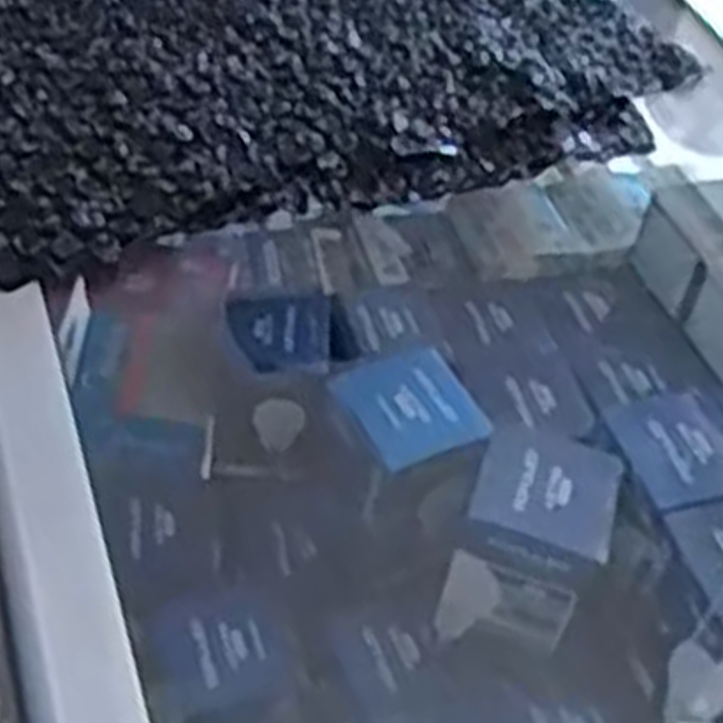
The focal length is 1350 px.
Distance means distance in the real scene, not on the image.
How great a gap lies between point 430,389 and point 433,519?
0.052 meters

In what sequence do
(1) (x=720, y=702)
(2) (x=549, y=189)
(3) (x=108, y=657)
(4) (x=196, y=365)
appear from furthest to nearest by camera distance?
(2) (x=549, y=189) > (4) (x=196, y=365) > (1) (x=720, y=702) > (3) (x=108, y=657)

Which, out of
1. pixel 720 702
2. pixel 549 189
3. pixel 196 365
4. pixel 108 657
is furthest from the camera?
pixel 549 189

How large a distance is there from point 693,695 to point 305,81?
11.12 inches

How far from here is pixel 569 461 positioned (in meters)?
0.528

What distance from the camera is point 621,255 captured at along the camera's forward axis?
63.7 centimetres

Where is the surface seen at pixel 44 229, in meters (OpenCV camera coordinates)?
(-0.113, -0.047, 0.478)

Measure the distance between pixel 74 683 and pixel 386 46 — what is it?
0.331 meters

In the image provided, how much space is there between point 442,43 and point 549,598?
0.248 meters

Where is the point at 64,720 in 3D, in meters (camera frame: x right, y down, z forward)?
(-0.077, 0.092, 0.361)

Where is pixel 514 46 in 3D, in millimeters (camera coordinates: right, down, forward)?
(70, -144, 613)

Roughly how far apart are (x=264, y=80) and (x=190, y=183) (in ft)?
0.254

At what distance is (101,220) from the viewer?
48.9cm

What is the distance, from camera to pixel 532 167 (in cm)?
55.7

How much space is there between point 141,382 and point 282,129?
13.5 cm

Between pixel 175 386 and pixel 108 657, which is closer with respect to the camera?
pixel 108 657

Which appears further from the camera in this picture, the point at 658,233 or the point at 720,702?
the point at 658,233

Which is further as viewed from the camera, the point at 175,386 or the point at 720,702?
the point at 175,386

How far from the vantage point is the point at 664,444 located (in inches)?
21.14

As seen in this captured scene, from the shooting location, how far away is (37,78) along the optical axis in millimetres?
548

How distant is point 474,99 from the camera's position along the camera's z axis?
0.575 metres

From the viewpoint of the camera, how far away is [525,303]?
0.611 metres

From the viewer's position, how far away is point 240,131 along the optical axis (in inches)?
21.17
